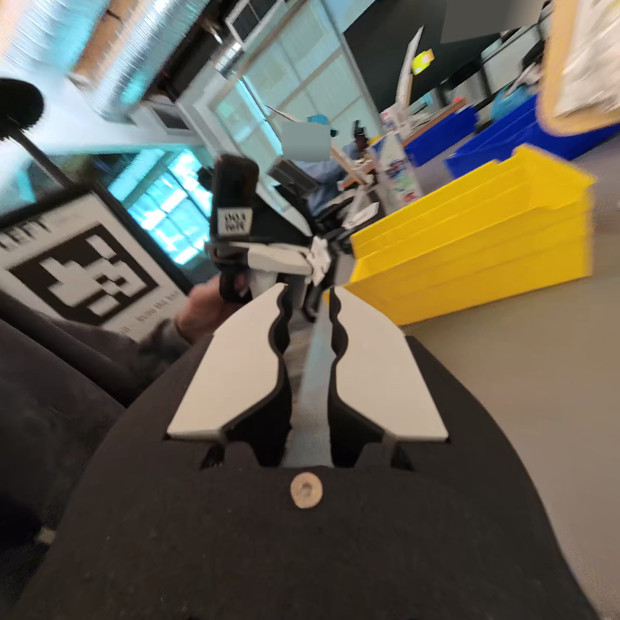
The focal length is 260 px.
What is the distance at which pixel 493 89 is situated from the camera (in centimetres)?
320.2

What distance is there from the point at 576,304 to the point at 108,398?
0.48 m

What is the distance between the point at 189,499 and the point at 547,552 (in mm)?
64

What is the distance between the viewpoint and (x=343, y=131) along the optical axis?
14.236 feet

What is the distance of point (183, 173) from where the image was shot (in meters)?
4.66

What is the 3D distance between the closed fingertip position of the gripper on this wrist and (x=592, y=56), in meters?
0.36

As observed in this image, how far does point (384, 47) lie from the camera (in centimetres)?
269.6

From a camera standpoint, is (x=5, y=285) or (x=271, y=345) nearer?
(x=271, y=345)

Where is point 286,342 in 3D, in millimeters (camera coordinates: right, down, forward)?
(-10, 13, 107)

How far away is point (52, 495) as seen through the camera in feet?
0.67

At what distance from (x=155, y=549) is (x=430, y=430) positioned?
0.06 m

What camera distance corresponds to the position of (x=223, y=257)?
0.741 feet

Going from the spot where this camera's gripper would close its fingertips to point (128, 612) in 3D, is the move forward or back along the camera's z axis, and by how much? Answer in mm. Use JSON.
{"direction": "back", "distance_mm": 107}

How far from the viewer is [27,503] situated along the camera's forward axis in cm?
19.1

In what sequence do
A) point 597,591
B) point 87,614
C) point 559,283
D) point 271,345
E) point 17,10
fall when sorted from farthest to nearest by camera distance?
1. point 17,10
2. point 559,283
3. point 597,591
4. point 271,345
5. point 87,614

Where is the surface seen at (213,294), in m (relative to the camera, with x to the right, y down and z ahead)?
(-0.098, -0.016, 0.265)

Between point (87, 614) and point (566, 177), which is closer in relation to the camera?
point (87, 614)

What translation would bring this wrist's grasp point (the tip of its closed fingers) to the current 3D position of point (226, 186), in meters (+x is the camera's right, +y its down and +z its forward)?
(-0.085, -0.117, 0.124)

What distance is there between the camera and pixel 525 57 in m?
0.79

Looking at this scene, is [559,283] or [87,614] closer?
[87,614]

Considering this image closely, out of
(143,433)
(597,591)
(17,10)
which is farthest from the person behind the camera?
(17,10)

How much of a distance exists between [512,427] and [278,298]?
22.0 centimetres

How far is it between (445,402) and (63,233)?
0.61 m

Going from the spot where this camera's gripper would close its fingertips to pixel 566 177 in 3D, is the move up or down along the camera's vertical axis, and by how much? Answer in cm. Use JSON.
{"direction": "up", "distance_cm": 12.2}

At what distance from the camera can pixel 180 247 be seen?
16.156ft

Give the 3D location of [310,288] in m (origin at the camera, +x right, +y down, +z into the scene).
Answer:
(0.004, -0.094, 1.150)

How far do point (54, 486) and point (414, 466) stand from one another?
0.29 metres
